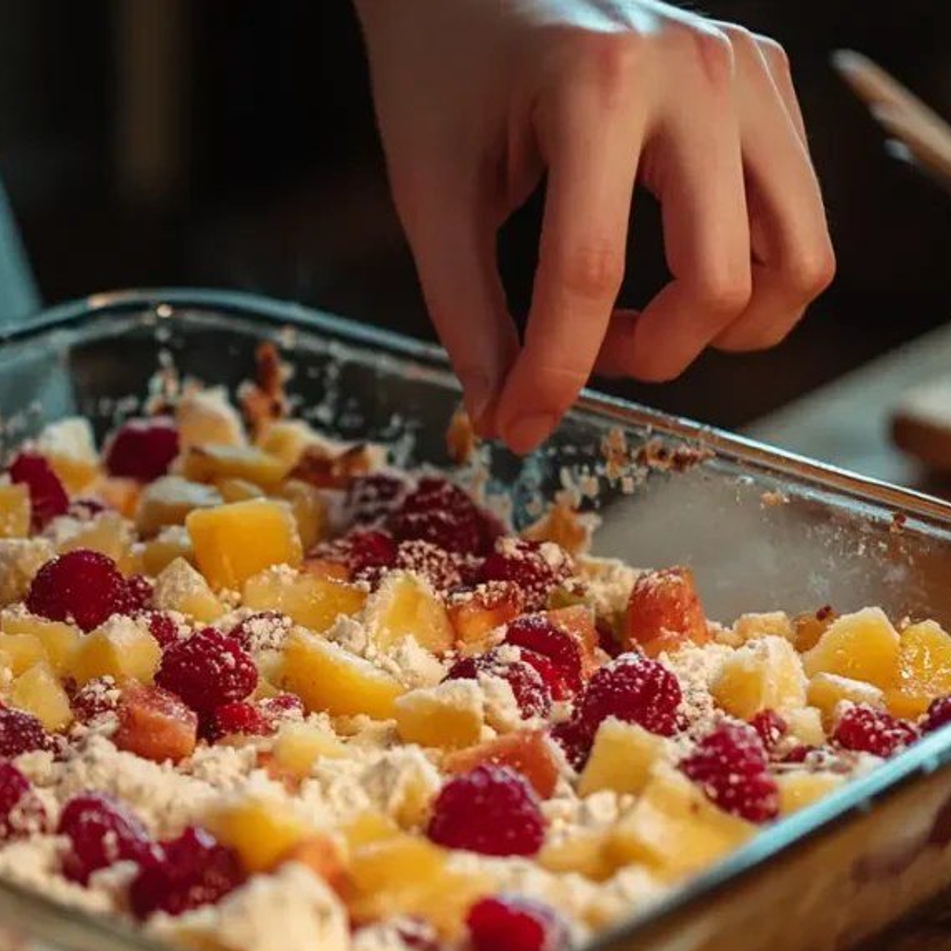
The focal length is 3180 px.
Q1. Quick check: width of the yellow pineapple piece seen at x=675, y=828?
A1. 2.4 cm.

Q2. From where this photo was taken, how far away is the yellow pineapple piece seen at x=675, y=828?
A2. 56.0 cm.

